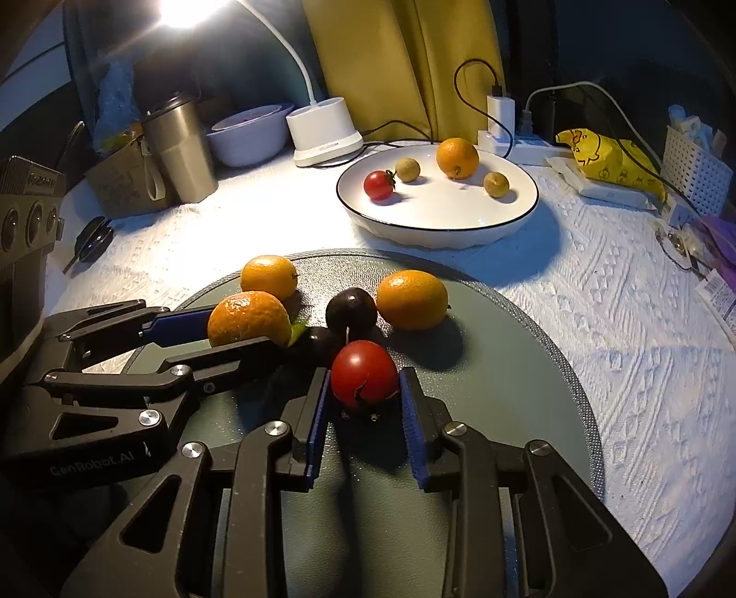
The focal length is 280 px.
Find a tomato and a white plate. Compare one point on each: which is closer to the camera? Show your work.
Tomato: pixel (364, 378), depth ≈ 10.8 cm
White plate: pixel (433, 212), depth ≈ 22.7 cm
Comparison: 10.8 < 22.7
Closer: tomato
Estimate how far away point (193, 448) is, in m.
0.063
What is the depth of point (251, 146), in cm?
35.6
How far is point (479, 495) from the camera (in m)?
0.049
